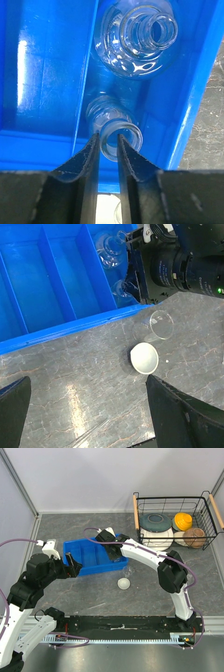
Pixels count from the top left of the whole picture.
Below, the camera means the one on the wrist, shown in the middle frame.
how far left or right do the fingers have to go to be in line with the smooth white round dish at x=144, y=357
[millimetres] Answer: 114 right
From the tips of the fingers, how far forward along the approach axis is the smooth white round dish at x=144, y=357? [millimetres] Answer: 201
